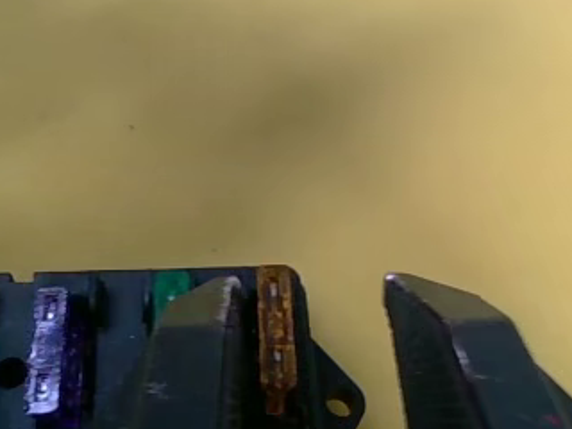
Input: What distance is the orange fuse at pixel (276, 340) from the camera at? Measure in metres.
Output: ~0.098m
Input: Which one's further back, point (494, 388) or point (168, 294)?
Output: point (168, 294)
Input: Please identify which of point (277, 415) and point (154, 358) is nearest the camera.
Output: point (154, 358)
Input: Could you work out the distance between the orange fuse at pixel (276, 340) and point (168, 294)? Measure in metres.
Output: ~0.018m
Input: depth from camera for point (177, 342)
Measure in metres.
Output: ~0.076m
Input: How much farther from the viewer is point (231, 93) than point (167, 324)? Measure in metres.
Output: ~0.091m
